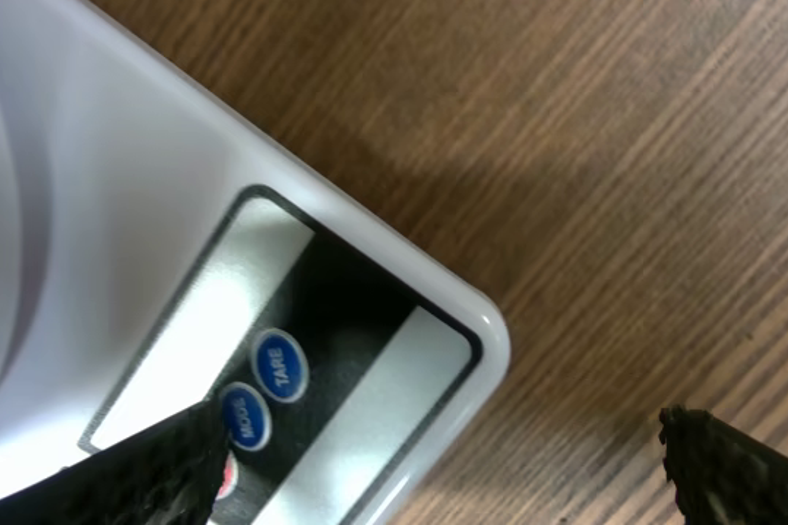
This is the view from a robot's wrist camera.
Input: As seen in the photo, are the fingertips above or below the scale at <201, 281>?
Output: The fingertips appear below the scale at <201, 281> in the photo.
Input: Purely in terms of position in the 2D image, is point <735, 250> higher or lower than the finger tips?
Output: Point <735, 250> is higher in the 2D image.
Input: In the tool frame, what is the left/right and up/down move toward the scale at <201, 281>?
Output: The in-plane displacement from the gripper axis to the scale at <201, 281> amounts to 0.048m left and 0.029m up.
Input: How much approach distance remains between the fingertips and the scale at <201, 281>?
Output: For the fingertips to be even with the scale at <201, 281>, the arm must advance 0.009m.
